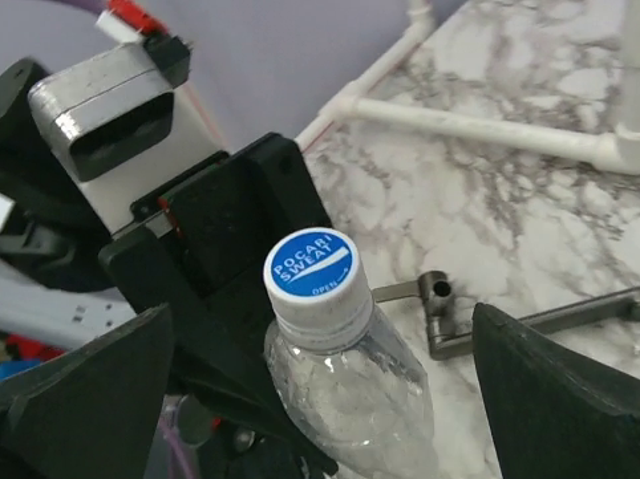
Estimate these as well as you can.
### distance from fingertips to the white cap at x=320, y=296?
0.7cm

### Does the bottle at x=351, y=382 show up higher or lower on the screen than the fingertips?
Lower

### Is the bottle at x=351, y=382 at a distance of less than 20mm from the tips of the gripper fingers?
No

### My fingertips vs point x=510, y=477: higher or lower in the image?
Higher

